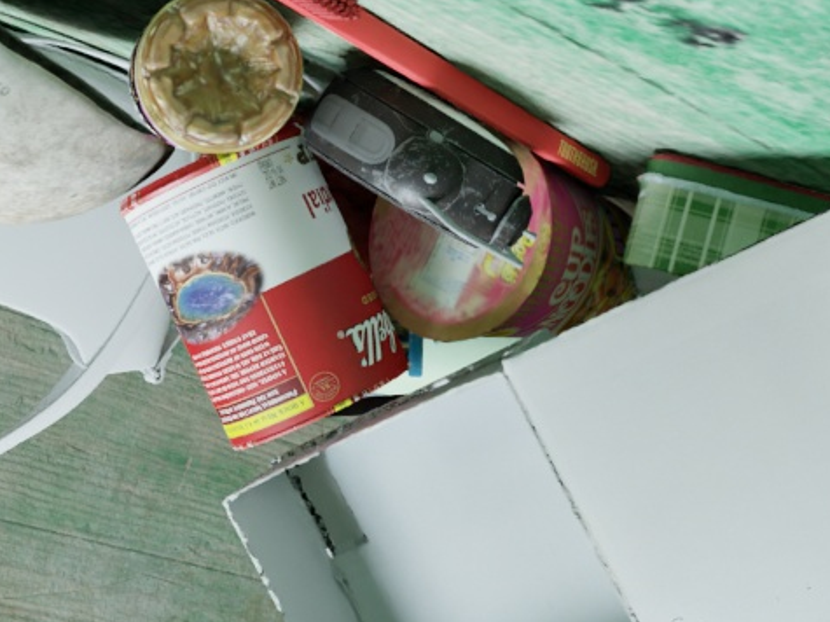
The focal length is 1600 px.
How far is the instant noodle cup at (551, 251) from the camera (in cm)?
73.3
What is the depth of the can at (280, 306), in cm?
69.2
